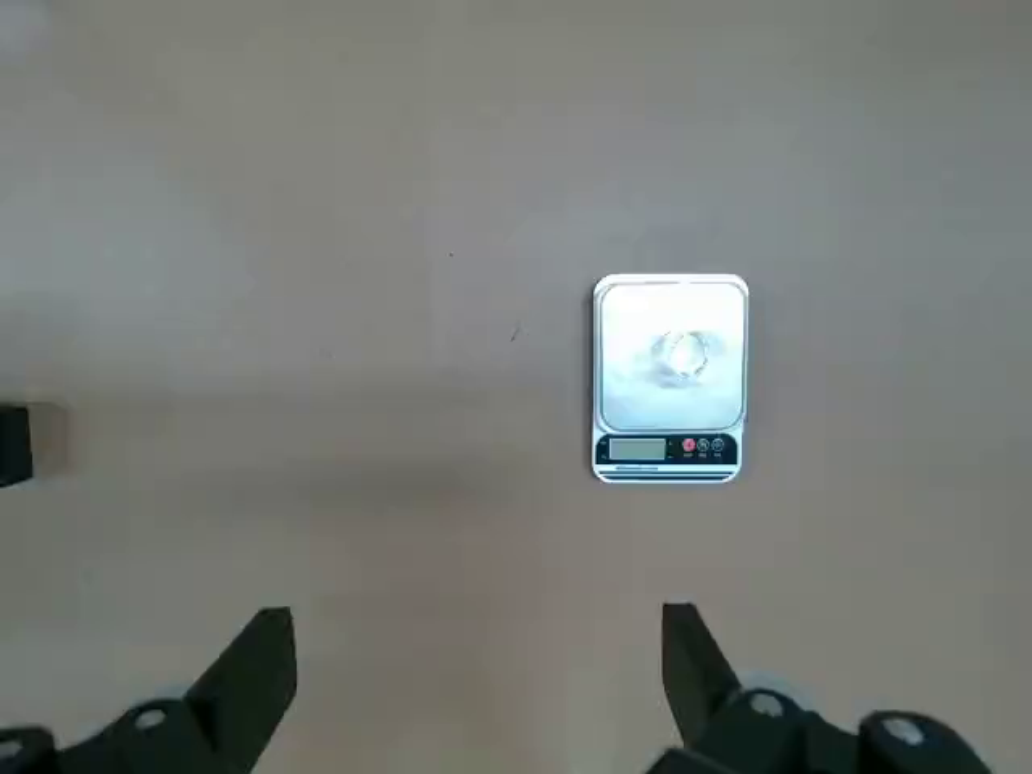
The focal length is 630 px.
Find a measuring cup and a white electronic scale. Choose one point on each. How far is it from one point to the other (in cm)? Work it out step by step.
Measuring cup: pixel (682, 353), depth ≈ 58.7 cm
White electronic scale: pixel (673, 402), depth ≈ 59.4 cm
Offset in the image plane ≈ 4.6 cm
Depth offset = 59.4 − 58.7 = 0.7 cm
Total distance = √(offset in the image plane² + depth offset²) = √(4.6² + 0.7²) = 4.7 cm
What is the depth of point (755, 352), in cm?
61.8
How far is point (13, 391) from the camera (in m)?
0.64
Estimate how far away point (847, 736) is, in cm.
10.0
